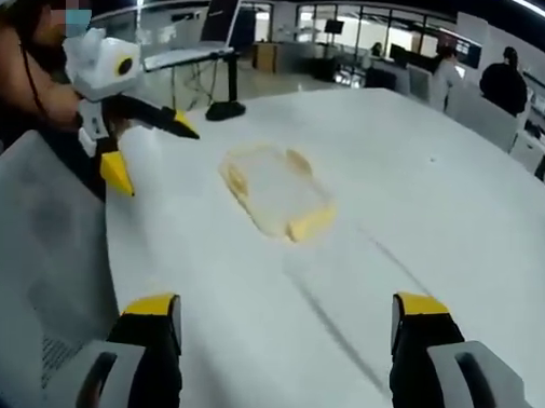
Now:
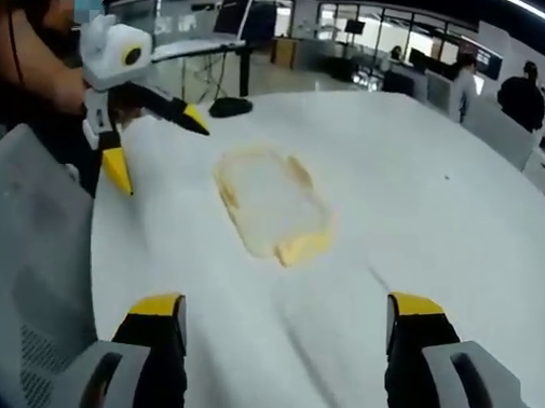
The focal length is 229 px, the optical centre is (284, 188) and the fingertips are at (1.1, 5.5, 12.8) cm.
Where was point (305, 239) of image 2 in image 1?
[311, 220]
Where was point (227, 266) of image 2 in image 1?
[242, 247]
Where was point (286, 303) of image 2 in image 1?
[300, 275]
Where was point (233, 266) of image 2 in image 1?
[248, 246]
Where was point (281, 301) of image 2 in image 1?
[295, 274]
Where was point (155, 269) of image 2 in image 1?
[172, 258]
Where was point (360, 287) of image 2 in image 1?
[366, 258]
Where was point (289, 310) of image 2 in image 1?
[305, 281]
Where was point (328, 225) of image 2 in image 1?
[331, 206]
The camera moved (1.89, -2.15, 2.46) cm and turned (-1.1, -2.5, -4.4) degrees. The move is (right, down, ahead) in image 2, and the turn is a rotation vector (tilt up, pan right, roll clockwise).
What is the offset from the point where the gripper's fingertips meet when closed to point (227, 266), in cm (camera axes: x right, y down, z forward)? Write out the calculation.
Same point in image 1: (242, 247)
Lens distortion: too large to triangulate
Depth ≈ 21.1 cm
Right of the camera ≈ -5.6 cm
Down from the camera ≈ 7.6 cm
From the fingertips = (right, down, depth) - fingertips = (-5.6, 7.6, 21.1) - (1.1, 5.5, 12.8) = (-6.7, 2.1, 8.3) cm
Between the fingers? no
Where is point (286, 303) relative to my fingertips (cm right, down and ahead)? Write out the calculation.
Same point in image 1: (300, 275)
Lens distortion: too large to triangulate
Depth ≈ 18.7 cm
Right of the camera ≈ 0.2 cm
Down from the camera ≈ 10.4 cm
From the fingertips = (right, down, depth) - fingertips = (0.2, 10.4, 18.7) - (1.1, 5.5, 12.8) = (-0.9, 4.9, 5.9) cm
Between the fingers? no
